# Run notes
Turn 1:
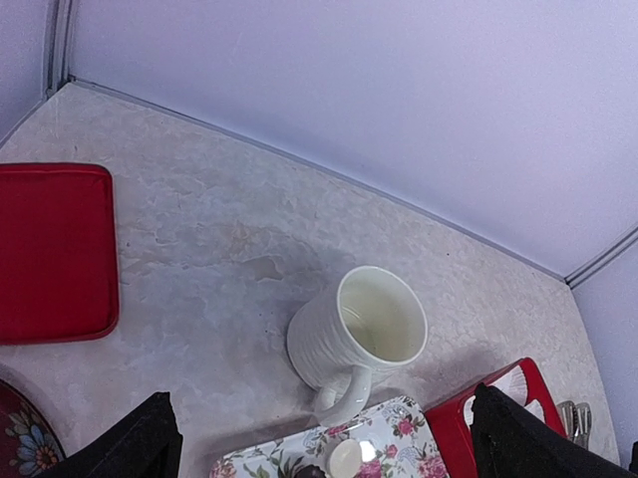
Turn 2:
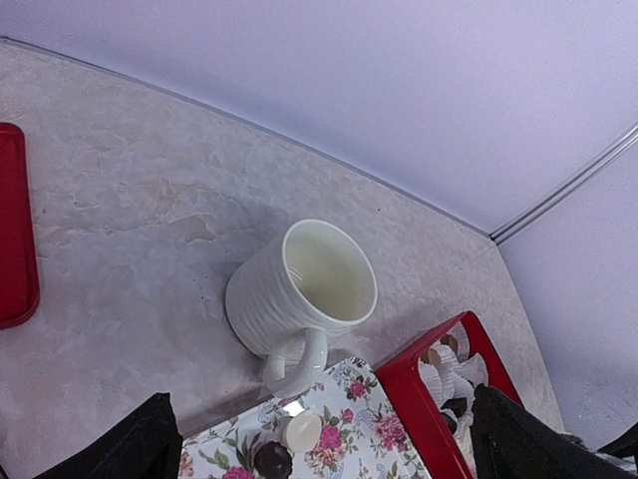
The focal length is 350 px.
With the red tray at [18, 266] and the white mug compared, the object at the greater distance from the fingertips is the red tray.
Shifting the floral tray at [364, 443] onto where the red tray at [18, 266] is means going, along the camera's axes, 0.25 meters left, 0.16 meters up and 0.10 meters back.
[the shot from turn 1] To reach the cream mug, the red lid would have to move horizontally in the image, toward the right.
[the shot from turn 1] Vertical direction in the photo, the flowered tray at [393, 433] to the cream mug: up.
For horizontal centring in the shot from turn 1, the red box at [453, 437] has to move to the left.
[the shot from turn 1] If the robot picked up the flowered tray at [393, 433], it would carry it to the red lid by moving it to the left in the frame.
